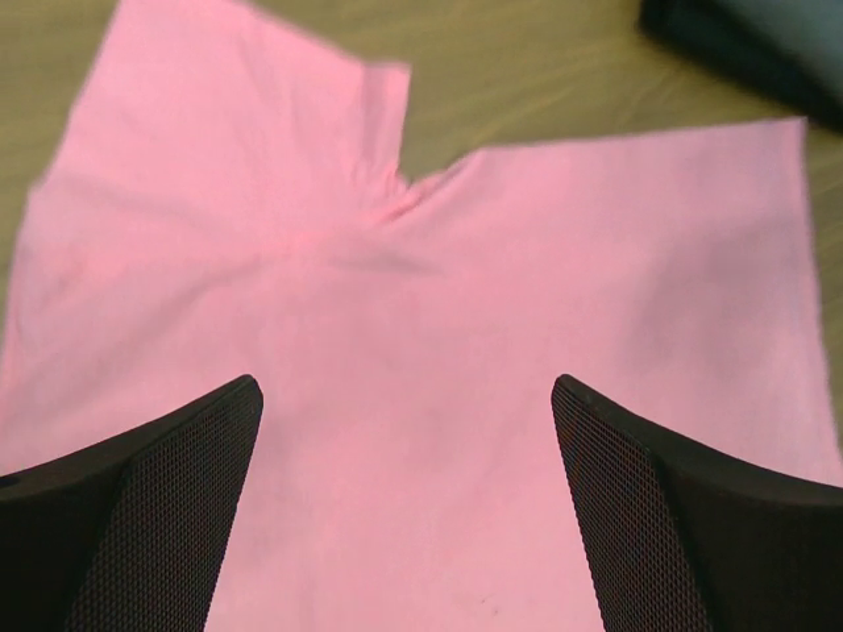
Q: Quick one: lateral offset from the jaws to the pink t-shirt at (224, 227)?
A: 11.0 centimetres to the left
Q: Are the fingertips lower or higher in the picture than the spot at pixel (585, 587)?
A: higher
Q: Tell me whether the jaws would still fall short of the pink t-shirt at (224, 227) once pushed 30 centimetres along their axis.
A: no
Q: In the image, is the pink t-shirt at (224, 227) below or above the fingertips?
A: above
